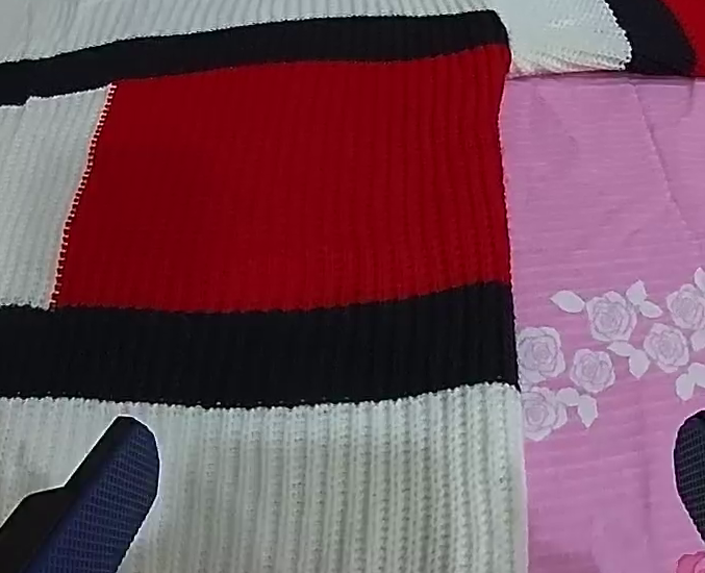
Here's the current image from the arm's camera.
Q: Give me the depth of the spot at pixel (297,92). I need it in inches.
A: About 12.9 in from the camera.
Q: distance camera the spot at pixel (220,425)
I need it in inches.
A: About 9.2 in.
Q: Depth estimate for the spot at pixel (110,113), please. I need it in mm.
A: Somewhere near 330 mm.
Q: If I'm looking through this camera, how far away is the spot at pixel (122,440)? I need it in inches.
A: 4.3 in from the camera.
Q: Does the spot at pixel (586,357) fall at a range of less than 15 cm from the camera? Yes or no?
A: No
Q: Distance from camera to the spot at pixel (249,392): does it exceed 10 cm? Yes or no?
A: Yes
